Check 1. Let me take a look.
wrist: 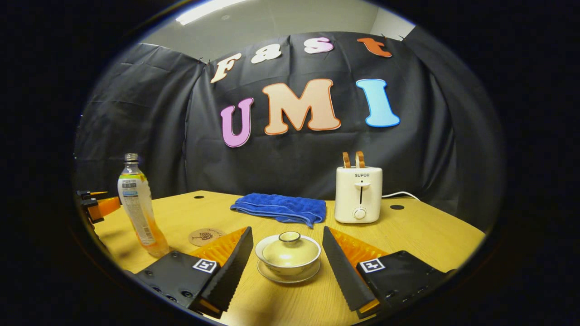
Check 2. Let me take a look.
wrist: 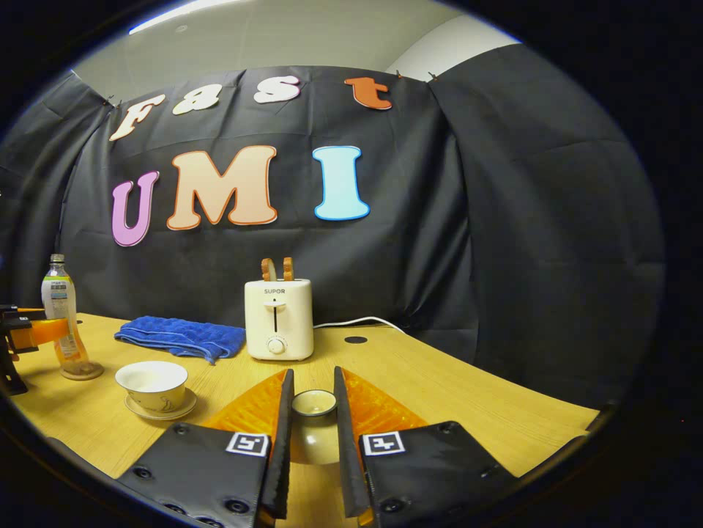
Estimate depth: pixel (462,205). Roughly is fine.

about 0.81 meters

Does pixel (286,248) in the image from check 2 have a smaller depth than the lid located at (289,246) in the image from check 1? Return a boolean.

false

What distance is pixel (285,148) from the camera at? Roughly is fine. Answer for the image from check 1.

about 0.79 meters

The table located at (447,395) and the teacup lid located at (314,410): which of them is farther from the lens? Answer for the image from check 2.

the table

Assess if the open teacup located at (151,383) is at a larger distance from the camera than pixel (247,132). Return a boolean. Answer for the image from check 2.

false

